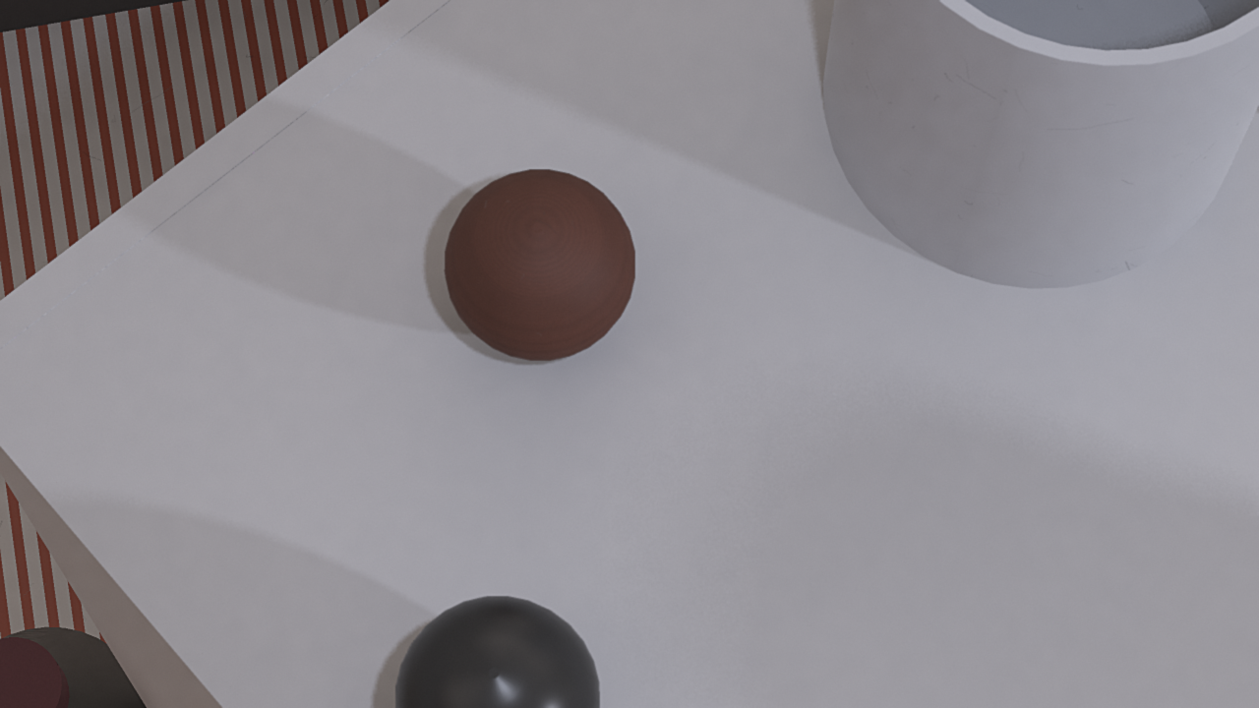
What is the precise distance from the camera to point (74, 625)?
1.084m

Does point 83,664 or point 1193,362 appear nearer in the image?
point 1193,362

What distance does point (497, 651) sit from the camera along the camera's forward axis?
59.0 cm

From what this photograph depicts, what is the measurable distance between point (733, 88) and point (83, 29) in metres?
0.545

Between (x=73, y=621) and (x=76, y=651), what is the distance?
0.153m

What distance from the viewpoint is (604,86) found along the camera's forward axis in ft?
2.214

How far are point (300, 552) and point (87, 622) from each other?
18.36 inches

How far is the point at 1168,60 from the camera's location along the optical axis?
0.555 m

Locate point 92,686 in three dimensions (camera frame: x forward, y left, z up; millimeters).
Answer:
(924, 161, -100)

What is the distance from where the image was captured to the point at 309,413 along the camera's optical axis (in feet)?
2.128

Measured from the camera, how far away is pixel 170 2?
1.167 metres

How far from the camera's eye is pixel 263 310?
657mm

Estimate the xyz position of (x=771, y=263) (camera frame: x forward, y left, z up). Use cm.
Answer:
(66.1, -3.1, 2.0)

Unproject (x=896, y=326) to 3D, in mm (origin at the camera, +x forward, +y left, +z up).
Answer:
(656, -57, 6)

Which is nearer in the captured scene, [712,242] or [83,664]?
[712,242]

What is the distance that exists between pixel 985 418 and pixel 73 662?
0.377 m

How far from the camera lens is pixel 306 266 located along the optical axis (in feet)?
2.166

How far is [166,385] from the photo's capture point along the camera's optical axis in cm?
65.1

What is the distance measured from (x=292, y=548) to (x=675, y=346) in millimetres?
91

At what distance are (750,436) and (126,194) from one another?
21.38 inches
